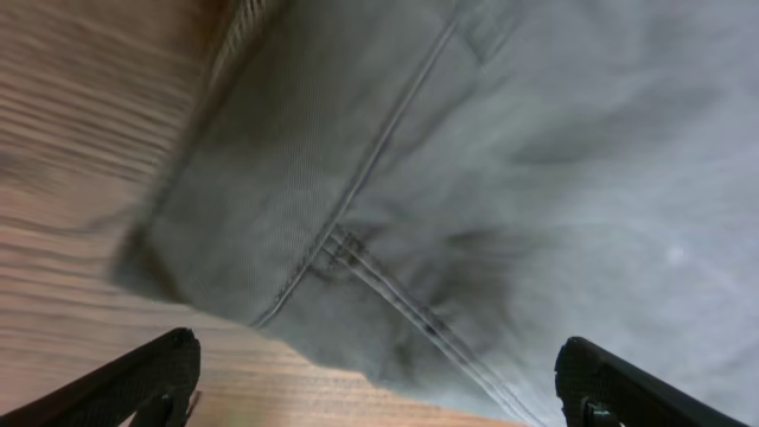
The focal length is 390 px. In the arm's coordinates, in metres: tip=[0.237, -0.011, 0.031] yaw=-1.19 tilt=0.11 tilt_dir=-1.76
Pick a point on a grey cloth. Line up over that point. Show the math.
Grey cloth: at (476, 178)
Spot straight below the gripper: (367, 251)
Offset right in the picture ≈ 0.034 m
Offset up in the picture ≈ 0.027 m
Picture right, in the arm's axes = (cos(yaw), sin(yaw)) = (cos(-1.19), sin(-1.19)) = (0.372, -0.928)
Picture up, in the arm's axes = (-sin(yaw), cos(yaw)) = (0.928, 0.372)
Move = offset right * picture right + offset up * picture up = 0.034 * (0.372, -0.928) + 0.027 * (0.928, 0.372) = (0.038, -0.022) m
Target = tip + move = (0.237, -0.011) + (0.038, -0.022) = (0.275, -0.033) m
Length of the move = sqrt(0.038^2 + (-0.022)^2) = 0.044 m
Already lined up (within 0.02 m)? 0.044 >= 0.02, so no
